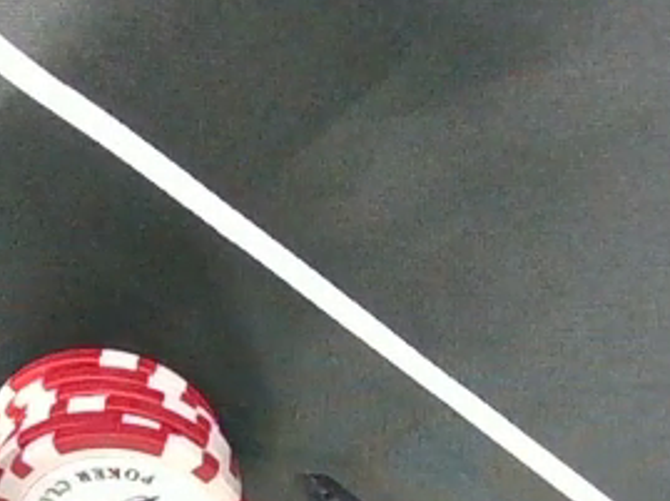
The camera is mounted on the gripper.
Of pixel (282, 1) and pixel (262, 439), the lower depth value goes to pixel (282, 1).
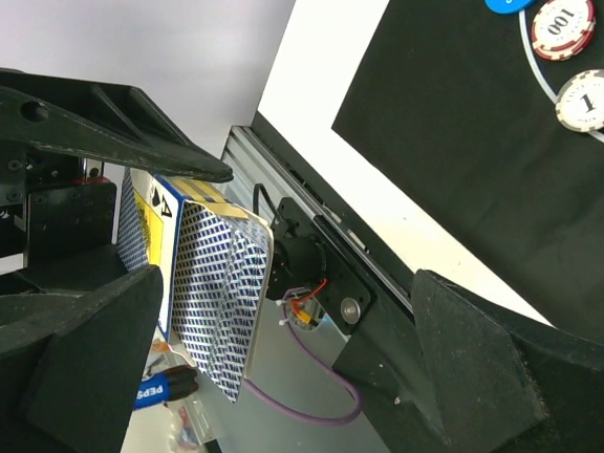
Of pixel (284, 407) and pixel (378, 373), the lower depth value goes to pixel (284, 407).
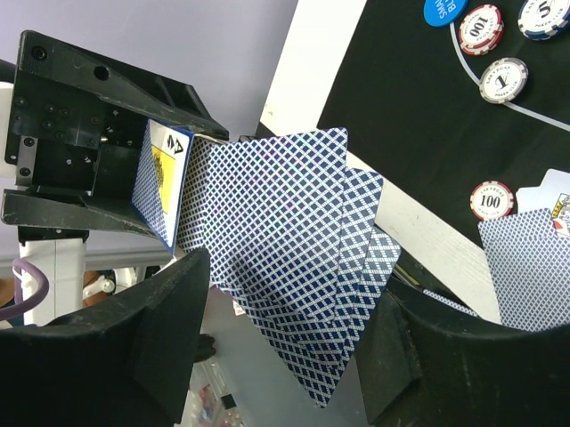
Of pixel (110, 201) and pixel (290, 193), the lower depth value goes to pixel (290, 193).
